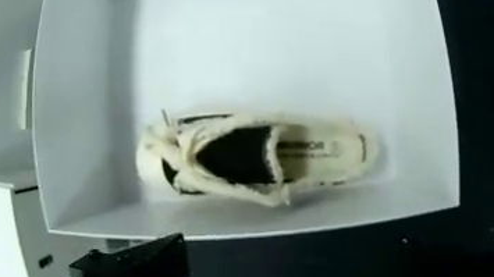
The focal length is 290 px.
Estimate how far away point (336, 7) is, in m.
0.340
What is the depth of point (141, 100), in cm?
34.1
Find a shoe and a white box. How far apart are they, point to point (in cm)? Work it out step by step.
Shoe: pixel (256, 157), depth: about 28.0 cm
White box: pixel (290, 3), depth: about 33.9 cm
Gap in the image plane: about 18.9 cm
Depth gap = 33.9 - 28.0 = 5.9 cm
Straight-line distance = sqrt(gap in the image plane^2 + depth gap^2) = sqrt(18.9^2 + 5.9^2) = 19.8 cm
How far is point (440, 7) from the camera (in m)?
0.345
